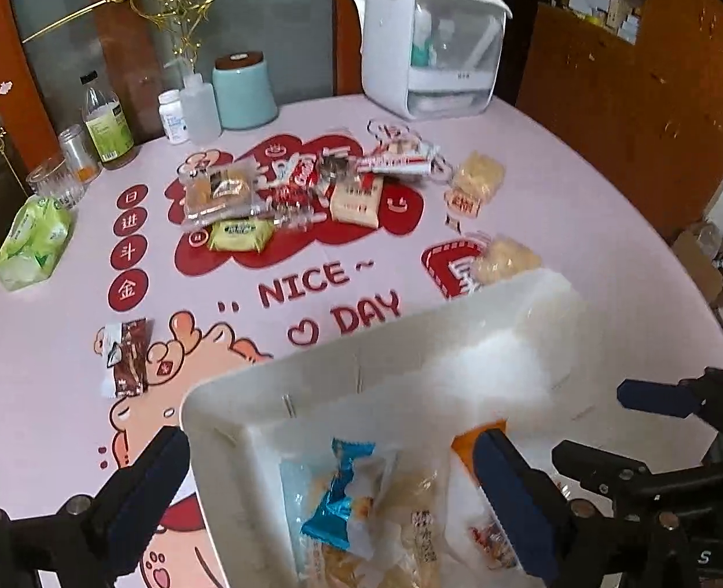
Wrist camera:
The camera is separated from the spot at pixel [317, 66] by 65.6 centimetres.
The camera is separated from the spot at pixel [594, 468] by 11.8 centimetres.
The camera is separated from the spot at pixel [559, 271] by 40.9 centimetres.
